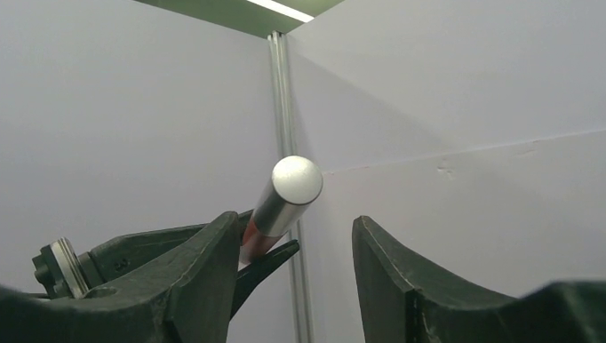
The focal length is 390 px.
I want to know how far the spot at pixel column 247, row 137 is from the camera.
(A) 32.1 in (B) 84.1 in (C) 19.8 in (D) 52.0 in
A
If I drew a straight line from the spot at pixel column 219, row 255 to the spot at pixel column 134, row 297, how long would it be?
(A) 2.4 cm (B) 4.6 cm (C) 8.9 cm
B
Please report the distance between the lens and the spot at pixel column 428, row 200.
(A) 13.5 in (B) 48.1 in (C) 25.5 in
C
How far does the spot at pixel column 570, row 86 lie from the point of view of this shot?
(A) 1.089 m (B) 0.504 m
B
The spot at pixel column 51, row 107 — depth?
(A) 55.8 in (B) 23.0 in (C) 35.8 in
B
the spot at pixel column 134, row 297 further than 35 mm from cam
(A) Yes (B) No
A
